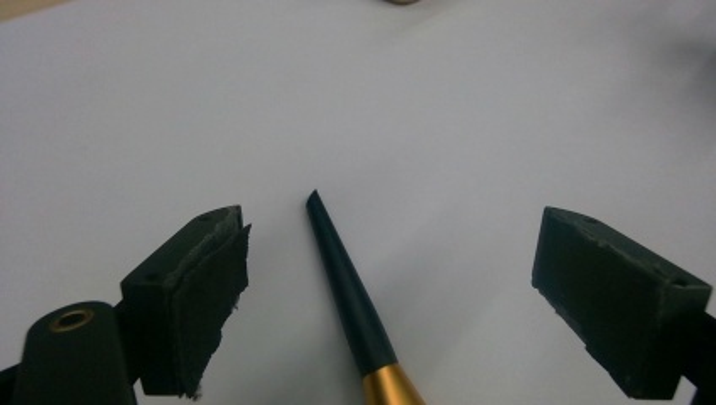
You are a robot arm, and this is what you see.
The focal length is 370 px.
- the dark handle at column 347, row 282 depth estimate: 7 inches
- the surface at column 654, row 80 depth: 12 inches
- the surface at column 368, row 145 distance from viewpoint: 9 inches
